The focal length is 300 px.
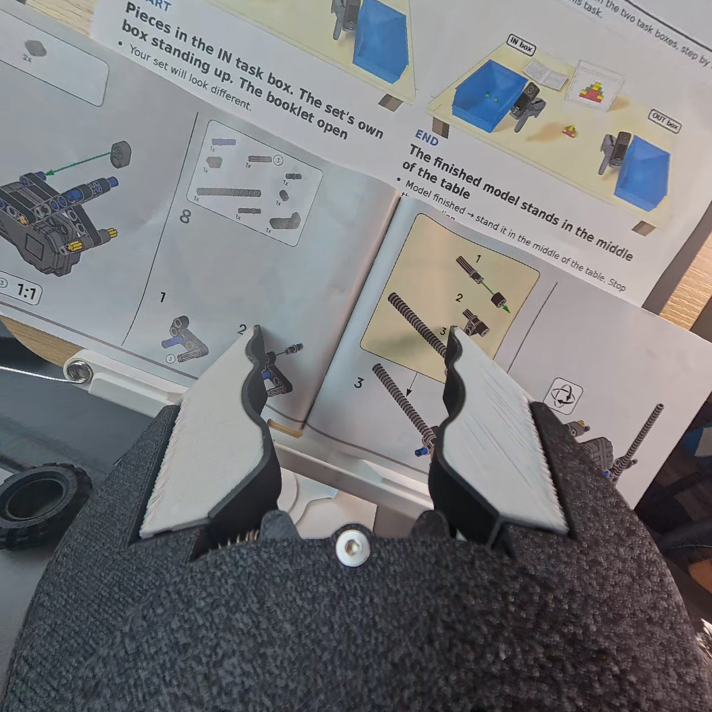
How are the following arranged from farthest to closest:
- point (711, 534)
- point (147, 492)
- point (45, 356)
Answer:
1. point (711, 534)
2. point (45, 356)
3. point (147, 492)

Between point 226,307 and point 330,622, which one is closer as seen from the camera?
point 330,622

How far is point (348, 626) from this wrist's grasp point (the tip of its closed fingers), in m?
0.12

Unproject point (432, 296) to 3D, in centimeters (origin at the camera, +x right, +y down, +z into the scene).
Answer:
(3.7, -2.9, 14.5)

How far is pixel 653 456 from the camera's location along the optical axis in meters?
0.16

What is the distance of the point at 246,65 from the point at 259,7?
2.2 cm

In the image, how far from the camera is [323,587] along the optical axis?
47 millimetres

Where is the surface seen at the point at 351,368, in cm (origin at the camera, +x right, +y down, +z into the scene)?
(-0.2, 0.6, 14.8)

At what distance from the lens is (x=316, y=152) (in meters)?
0.13

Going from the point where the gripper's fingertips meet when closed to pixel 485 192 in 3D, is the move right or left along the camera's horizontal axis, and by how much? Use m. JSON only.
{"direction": "right", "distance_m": 0.060}

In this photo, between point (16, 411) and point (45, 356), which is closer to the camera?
point (45, 356)

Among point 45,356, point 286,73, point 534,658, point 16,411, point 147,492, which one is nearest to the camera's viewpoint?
point 534,658

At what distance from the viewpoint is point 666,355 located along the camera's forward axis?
0.15 meters

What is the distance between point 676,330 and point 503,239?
100 mm

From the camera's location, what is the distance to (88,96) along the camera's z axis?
0.12m

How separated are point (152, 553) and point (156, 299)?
120 millimetres

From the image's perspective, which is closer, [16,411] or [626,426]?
[626,426]

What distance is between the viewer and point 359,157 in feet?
0.44

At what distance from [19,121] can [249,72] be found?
0.10m

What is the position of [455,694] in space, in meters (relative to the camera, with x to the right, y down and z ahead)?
(0.013, 0.043, 0.038)

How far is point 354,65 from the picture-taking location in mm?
129

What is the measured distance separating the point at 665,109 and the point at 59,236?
0.28m

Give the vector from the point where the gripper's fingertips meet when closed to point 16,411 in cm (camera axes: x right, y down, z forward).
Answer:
(-29.8, 6.3, 10.9)

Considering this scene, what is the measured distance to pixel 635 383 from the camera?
0.15m

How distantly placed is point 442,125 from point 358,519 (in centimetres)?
31.6

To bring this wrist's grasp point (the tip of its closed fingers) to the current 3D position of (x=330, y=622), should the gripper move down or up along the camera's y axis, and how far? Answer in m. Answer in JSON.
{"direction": "down", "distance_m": 0.053}

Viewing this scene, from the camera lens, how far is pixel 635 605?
0.159ft
